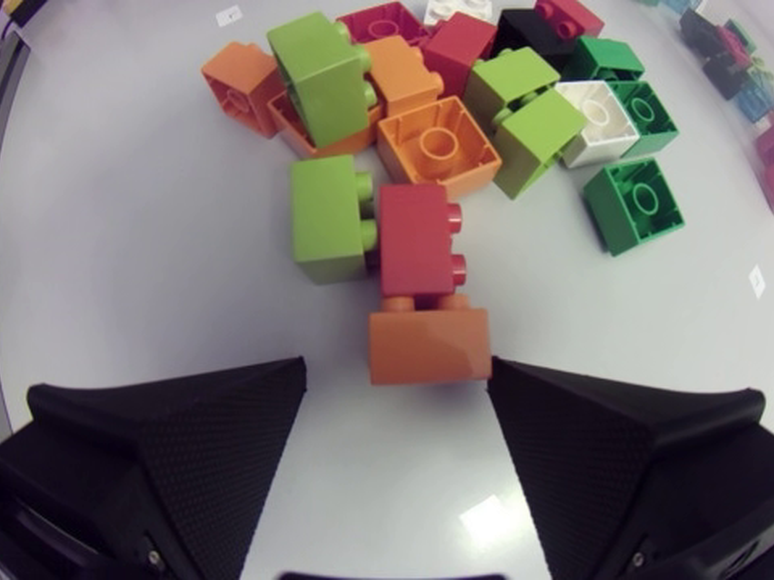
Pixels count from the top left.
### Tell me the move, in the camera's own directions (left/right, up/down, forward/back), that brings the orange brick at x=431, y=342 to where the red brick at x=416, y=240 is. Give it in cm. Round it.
Left: 0cm, up: 3cm, forward: 1cm.

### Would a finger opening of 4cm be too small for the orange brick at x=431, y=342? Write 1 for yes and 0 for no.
0

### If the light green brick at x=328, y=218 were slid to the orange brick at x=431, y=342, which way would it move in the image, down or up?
Down.

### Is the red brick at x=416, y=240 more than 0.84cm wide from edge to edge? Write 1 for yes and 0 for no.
1

